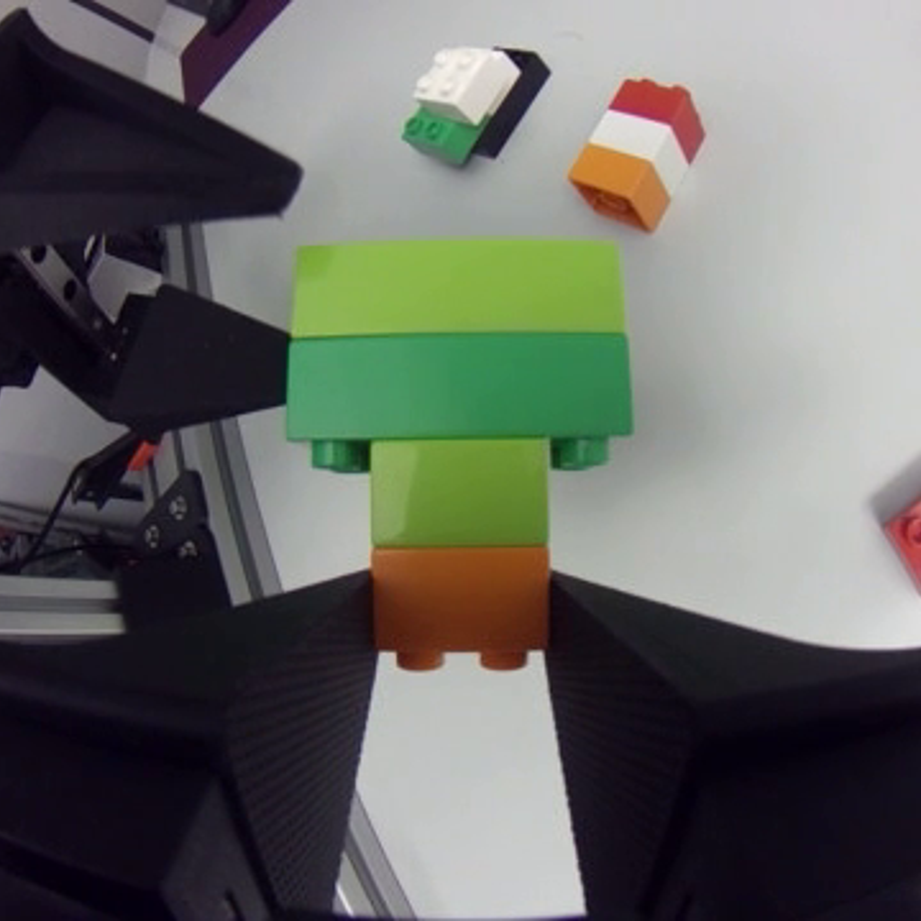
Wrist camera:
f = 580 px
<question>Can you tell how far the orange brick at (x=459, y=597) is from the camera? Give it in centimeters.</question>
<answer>Approximately 9.9 centimeters</answer>
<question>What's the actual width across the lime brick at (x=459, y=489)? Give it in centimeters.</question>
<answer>Approximately 1.8 centimeters</answer>
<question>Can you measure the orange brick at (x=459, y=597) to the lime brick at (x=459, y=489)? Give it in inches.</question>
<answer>Approximately 0.7 inches</answer>
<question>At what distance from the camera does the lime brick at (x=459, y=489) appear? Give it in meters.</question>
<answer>Approximately 0.101 meters</answer>
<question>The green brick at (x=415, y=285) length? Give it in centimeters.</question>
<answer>Approximately 6.1 centimeters</answer>
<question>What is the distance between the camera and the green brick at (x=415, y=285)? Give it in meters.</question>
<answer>Approximately 0.104 meters</answer>
